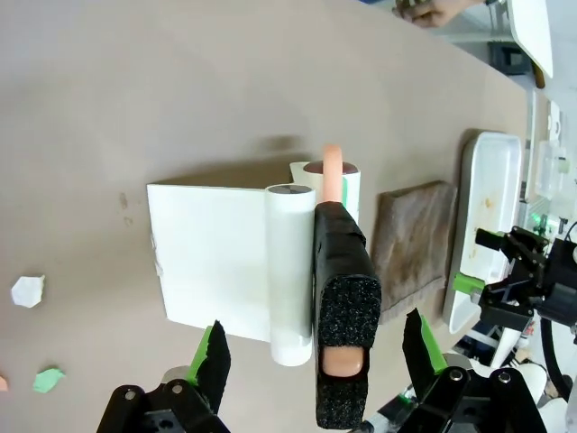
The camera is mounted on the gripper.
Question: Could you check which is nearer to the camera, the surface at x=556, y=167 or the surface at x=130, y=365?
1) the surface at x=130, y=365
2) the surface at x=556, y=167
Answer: 1

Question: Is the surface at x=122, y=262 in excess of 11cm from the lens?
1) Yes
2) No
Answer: 1

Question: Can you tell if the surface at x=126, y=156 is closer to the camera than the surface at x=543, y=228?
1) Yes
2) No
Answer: 1

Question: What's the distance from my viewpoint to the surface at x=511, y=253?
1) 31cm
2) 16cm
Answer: 1

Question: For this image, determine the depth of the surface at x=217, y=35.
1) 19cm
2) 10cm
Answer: 1

